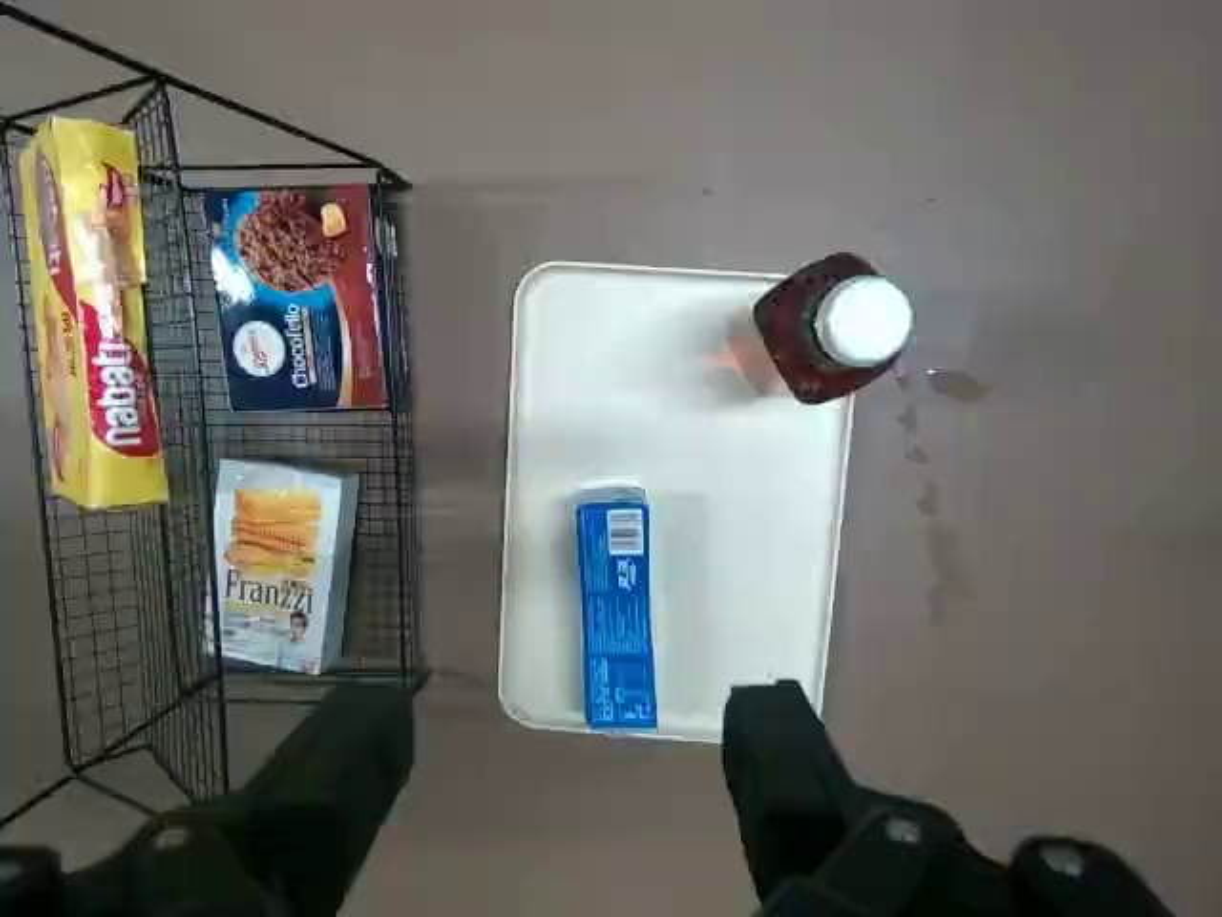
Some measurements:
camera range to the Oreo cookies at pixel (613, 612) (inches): 21.5
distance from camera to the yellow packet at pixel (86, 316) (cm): 37.0
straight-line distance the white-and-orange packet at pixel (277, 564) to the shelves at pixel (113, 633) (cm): 19.5
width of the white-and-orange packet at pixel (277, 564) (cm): 9.9
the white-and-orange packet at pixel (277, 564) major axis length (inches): 6.1
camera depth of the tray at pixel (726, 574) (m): 0.596
